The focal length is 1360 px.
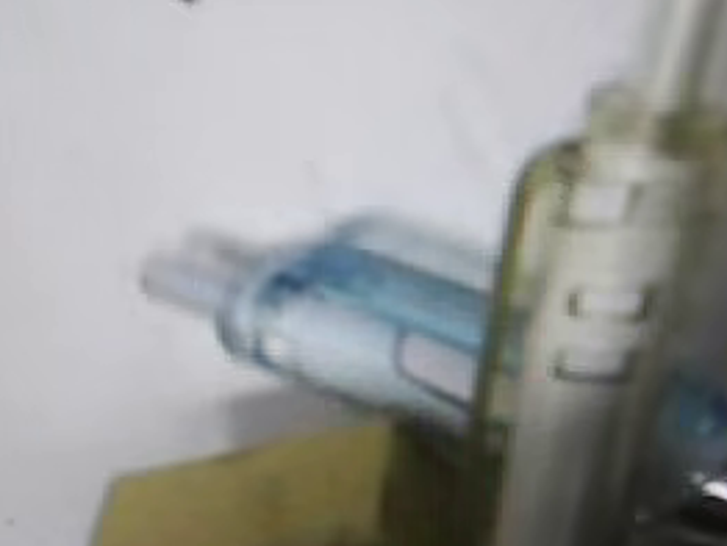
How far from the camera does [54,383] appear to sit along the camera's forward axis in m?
0.150

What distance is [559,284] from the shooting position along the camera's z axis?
0.096 meters

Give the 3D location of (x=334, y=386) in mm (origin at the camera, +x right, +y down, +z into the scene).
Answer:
(-3, 10, 125)

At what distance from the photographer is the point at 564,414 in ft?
0.322

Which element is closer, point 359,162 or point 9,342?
point 359,162

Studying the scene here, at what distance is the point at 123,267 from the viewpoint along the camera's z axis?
0.464 ft

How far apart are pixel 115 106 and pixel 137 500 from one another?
3.8cm

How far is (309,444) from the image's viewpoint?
0.120 metres

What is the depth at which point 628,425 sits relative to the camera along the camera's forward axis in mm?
99

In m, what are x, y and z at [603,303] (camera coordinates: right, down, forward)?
(0.017, 0.002, 0.094)

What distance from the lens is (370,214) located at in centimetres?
12.4

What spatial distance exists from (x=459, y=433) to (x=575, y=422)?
2.1 cm

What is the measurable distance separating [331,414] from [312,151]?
0.083 feet

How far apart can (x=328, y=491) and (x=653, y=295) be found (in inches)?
1.44

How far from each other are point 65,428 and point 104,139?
0.108 ft

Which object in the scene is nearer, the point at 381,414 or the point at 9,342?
the point at 381,414

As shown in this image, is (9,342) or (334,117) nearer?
(334,117)

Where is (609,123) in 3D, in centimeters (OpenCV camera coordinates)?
(1.7, -1.0, 9.4)

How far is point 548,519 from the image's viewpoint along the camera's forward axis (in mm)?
101

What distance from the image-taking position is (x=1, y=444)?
0.157m

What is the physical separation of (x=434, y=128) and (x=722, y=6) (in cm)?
3.0
